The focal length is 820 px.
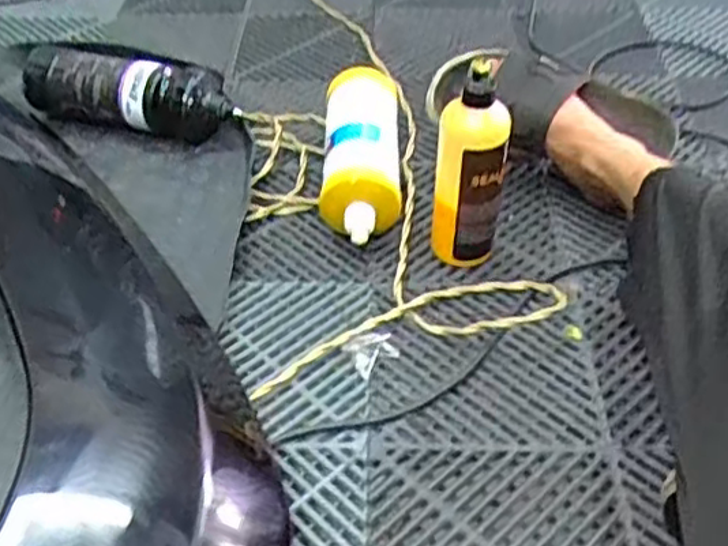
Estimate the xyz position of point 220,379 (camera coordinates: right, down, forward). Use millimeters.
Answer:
(-116, 86, 659)

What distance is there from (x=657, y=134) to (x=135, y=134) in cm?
61.2

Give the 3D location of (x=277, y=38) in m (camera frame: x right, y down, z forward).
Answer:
(-0.127, -0.344, 1.209)

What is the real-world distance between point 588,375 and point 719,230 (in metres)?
0.190

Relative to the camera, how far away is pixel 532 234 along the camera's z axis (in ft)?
2.864

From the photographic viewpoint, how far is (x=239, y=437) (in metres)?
0.644

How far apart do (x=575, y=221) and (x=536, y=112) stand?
17.6 cm

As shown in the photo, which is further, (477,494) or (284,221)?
(284,221)

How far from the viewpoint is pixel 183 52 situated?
121.2 centimetres

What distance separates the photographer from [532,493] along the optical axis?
654mm

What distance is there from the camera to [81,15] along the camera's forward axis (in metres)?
1.278

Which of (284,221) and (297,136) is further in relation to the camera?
(297,136)

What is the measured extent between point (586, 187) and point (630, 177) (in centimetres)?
5.3

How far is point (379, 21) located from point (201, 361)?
762 millimetres

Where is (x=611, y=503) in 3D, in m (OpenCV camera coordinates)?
(0.194, 0.181, 0.645)

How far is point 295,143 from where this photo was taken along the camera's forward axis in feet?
3.159

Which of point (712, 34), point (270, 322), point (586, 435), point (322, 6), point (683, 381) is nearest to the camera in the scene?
point (683, 381)

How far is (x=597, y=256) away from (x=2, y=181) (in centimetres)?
61.8

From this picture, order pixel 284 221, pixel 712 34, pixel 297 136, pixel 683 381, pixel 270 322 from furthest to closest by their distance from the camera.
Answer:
pixel 712 34 > pixel 297 136 > pixel 284 221 > pixel 270 322 > pixel 683 381

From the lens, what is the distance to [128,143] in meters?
0.966

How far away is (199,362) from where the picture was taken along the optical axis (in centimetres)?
65.7

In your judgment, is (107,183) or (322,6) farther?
(322,6)

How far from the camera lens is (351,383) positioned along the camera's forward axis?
72.8cm
